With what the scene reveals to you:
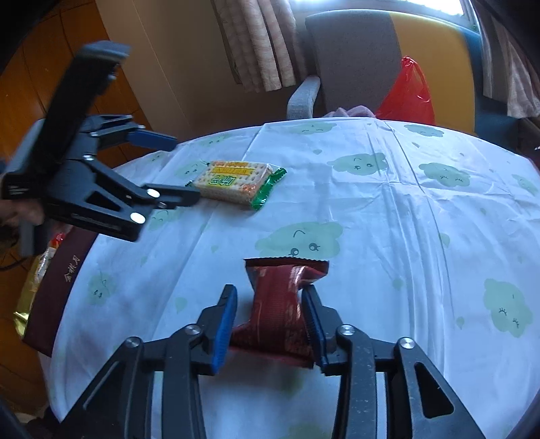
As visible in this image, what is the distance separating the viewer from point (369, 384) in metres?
0.05

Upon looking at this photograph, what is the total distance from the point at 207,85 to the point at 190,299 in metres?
1.45

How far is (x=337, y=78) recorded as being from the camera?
0.65 metres

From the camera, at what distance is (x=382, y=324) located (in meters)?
0.10

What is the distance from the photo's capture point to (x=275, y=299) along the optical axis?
99 mm

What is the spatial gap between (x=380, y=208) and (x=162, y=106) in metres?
1.81

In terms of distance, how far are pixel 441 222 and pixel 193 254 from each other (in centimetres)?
21.9

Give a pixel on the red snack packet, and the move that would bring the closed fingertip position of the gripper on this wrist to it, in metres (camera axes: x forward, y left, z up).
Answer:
[279,304], offset (-0.032, -0.004, 0.004)

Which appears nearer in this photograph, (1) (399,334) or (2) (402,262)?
(1) (399,334)

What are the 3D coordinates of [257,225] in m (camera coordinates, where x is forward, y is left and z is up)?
(0.182, 0.010, 0.009)

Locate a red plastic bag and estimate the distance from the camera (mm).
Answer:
(408, 94), 338 mm

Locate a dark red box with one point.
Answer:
[57, 290]

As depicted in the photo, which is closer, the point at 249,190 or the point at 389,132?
the point at 249,190

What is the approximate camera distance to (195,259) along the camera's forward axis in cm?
17.4

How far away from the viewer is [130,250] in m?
0.21

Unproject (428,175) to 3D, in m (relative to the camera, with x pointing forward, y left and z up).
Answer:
(0.163, -0.167, 0.063)

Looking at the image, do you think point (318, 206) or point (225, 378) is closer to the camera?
point (225, 378)

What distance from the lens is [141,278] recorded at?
17.7cm

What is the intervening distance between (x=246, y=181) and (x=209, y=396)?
185 mm

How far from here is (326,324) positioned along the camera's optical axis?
0.252 ft
